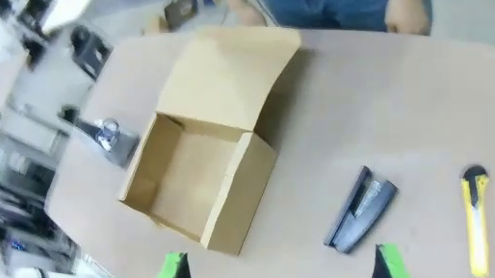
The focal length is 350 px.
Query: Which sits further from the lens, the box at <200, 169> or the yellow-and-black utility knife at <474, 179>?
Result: the box
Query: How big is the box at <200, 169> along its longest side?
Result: 39.4 centimeters
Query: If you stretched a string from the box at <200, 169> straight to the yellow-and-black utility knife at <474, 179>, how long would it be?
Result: 45.9 centimeters
